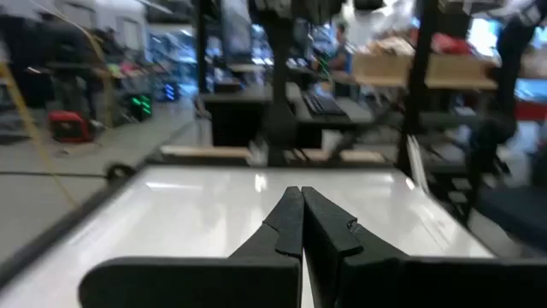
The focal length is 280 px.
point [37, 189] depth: 2.48 metres
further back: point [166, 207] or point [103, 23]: point [103, 23]
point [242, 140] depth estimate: 1.28 metres
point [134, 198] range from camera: 0.61 metres
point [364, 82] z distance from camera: 2.39 metres
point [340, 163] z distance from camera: 0.81 metres
